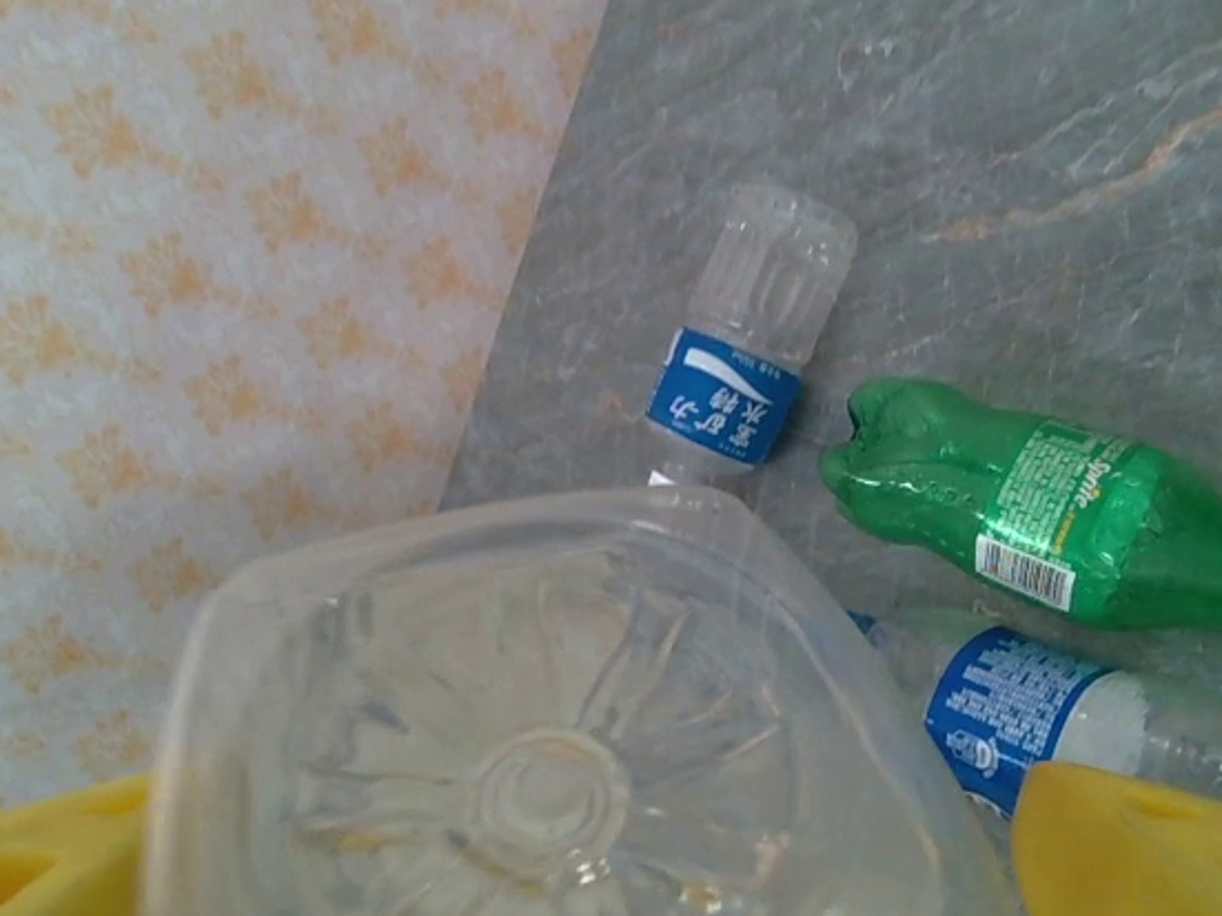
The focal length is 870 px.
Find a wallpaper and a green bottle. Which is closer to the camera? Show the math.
Wallpaper: pixel (229, 185), depth: about 60.3 cm
Green bottle: pixel (1085, 522), depth: about 25.2 cm
Compare the depths: 25.2 < 60.3
Closer: green bottle
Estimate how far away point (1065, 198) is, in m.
0.34
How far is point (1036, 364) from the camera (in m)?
0.33
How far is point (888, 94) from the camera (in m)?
0.42
